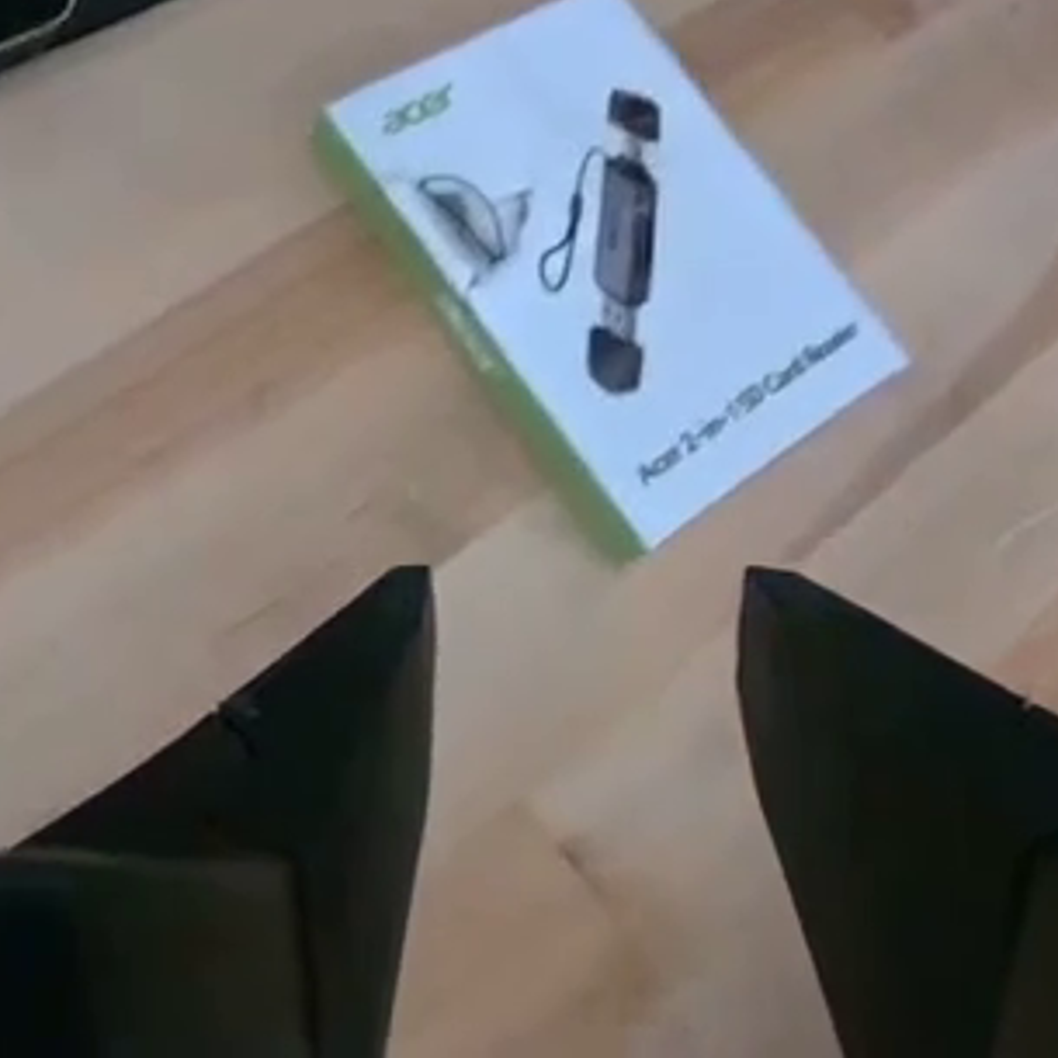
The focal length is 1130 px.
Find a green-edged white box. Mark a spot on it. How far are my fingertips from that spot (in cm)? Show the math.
Where the fingertips would meet: at (610, 621), depth ≈ 10.9 cm
Green-edged white box: at (664, 324), depth ≈ 24.0 cm
Ahead = object depth - fingertip depth = 24.0 - 10.9 = 13.1 cm
Right of the fingertips ≈ 2.4 cm
Down from the fingertips ≈ -4.1 cm
Total distance = sqrt(ahead^2 + right^2 + down^2) = sqrt(13.1^2 + 2.4^2 + (-4.1)^2) = 13.9 cm
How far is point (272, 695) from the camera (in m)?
0.077
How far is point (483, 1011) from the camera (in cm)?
19.9
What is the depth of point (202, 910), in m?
0.046
